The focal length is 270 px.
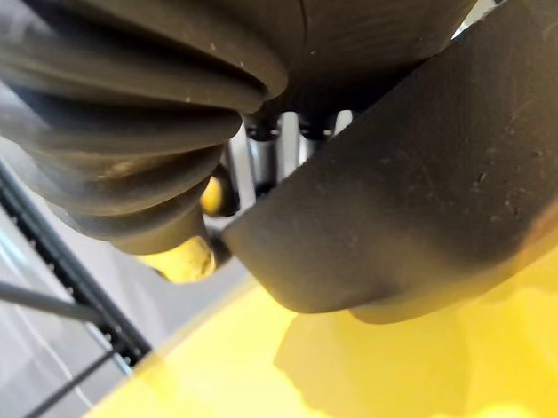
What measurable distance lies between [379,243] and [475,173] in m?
0.030

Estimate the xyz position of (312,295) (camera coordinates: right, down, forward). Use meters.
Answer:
(0.012, 0.031, 0.094)

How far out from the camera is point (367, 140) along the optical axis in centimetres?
7.0

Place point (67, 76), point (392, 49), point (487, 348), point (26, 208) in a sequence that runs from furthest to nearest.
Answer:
1. point (26, 208)
2. point (487, 348)
3. point (392, 49)
4. point (67, 76)

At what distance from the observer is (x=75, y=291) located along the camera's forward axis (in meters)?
0.528

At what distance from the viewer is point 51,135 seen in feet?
0.163

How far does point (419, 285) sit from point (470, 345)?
0.045m

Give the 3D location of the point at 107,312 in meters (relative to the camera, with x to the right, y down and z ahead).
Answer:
(-0.355, 0.215, 0.539)

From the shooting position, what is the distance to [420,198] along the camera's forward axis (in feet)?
0.244

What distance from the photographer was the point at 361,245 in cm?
8.2

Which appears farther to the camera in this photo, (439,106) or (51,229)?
(51,229)

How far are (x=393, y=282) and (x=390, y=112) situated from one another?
5.1cm

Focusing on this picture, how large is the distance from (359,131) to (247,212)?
41 mm

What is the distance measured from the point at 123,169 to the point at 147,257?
4.0 centimetres

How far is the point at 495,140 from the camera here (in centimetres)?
6.7

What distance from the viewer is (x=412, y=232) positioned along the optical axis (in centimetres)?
7.7

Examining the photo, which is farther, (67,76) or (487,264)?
(487,264)

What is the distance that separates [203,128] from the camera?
6.0 centimetres

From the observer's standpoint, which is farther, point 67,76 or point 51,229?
point 51,229

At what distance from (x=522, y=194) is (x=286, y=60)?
6.9 cm

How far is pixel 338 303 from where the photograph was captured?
0.309 feet

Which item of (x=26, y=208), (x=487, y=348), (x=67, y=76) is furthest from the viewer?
(x=26, y=208)

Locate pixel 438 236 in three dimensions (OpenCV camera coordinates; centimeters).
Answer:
(4.5, 0.8, 7.6)
